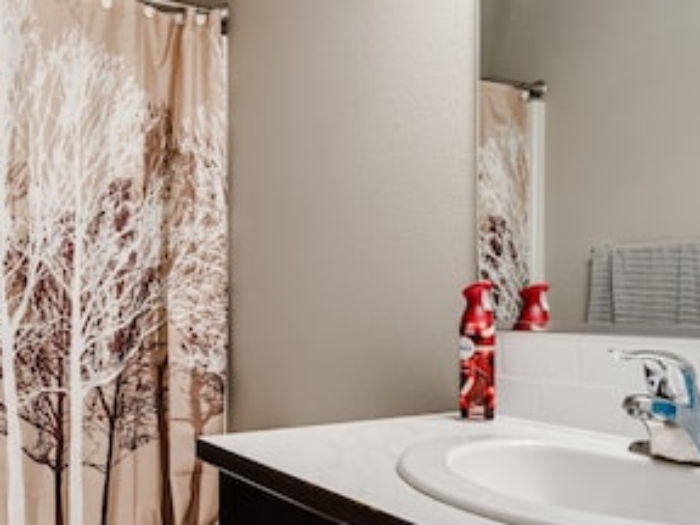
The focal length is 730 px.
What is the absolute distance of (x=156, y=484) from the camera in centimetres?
194

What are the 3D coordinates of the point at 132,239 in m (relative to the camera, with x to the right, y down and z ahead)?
(-0.59, -0.06, 1.90)

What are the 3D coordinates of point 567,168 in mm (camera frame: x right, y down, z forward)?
(344, -151, 1264)

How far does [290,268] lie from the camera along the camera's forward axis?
5.87ft

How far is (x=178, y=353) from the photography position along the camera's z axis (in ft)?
6.41

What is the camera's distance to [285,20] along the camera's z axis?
183 centimetres

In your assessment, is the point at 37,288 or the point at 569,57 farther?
the point at 37,288

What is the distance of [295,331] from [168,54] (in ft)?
2.85

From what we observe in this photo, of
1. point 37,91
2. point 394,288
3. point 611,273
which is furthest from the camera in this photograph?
point 37,91

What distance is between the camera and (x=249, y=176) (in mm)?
1975

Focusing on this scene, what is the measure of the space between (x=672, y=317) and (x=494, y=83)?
19.5 inches

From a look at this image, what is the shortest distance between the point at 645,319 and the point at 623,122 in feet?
0.99

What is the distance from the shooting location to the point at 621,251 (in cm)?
119

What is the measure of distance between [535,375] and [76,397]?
116 centimetres

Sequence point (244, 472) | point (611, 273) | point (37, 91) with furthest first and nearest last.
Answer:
point (37, 91) → point (611, 273) → point (244, 472)

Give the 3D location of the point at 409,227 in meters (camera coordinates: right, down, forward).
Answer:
(0.11, -0.07, 1.46)

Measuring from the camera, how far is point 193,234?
1984 millimetres

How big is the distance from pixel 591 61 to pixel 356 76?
51cm

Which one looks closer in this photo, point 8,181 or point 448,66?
point 448,66

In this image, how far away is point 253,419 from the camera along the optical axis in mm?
1947

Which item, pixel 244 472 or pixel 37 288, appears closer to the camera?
pixel 244 472

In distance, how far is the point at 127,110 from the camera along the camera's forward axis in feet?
6.28

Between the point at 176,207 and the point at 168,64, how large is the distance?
404 mm
